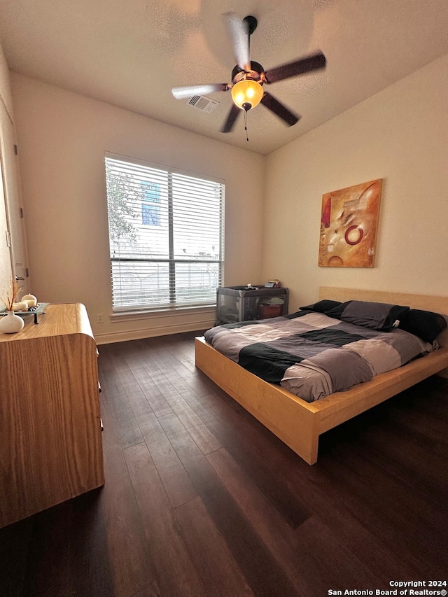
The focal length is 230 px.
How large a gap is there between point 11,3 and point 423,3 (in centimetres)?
301

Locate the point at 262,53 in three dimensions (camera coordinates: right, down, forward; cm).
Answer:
(34, -221, 210)

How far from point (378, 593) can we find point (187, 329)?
3276 mm

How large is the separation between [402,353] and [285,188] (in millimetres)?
3057

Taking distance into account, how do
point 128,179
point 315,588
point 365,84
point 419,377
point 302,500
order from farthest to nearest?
point 128,179 > point 365,84 > point 419,377 > point 302,500 > point 315,588

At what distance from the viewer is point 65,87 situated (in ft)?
8.50

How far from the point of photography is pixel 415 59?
2168 millimetres

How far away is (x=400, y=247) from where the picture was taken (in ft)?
8.32

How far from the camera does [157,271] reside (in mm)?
3469

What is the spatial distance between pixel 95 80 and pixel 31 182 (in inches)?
50.8

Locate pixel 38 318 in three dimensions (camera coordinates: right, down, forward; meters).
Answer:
(-1.01, 0.11, 1.26)

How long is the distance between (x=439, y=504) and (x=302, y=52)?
334cm

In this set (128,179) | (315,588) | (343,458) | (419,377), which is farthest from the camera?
(128,179)

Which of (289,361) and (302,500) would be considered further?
(289,361)

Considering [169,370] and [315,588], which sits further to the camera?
[169,370]

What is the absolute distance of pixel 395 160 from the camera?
2.52 m

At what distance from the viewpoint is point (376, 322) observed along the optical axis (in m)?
2.26

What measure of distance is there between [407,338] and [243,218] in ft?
9.94

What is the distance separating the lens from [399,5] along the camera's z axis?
1.69 metres

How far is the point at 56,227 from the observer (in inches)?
108

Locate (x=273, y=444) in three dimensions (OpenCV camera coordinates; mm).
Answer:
(297, 880, 1399)

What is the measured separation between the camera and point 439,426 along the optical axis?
5.18ft

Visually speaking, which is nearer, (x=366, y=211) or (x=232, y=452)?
(x=232, y=452)
